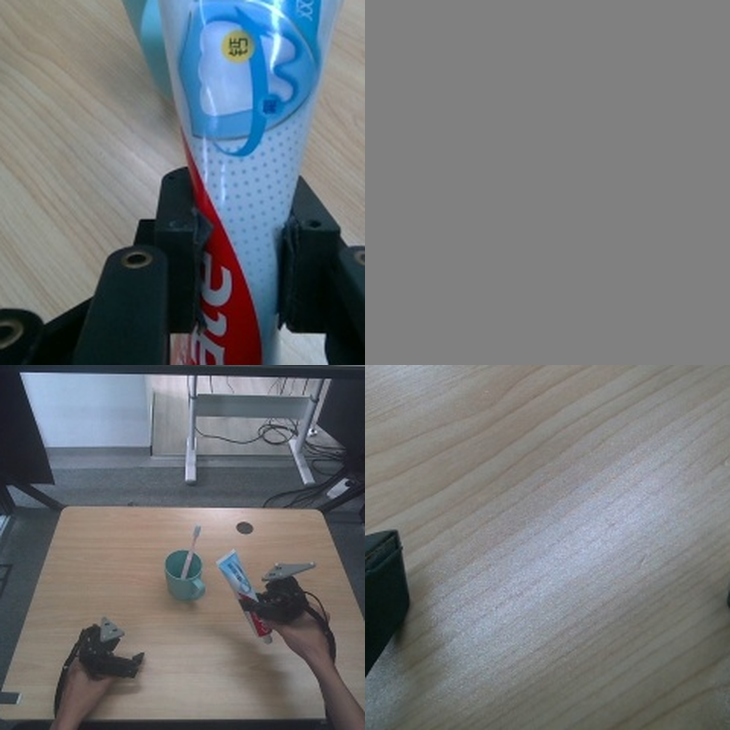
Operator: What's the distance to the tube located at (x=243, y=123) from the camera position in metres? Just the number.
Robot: 0.074
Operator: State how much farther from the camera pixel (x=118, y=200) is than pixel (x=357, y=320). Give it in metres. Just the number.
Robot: 0.167
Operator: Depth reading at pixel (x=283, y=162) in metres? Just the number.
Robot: 0.076
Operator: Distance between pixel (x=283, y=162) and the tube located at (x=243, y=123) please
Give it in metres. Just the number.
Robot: 0.012
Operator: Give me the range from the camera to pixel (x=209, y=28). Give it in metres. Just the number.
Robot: 0.070
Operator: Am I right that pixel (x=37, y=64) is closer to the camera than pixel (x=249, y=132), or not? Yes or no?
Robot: no
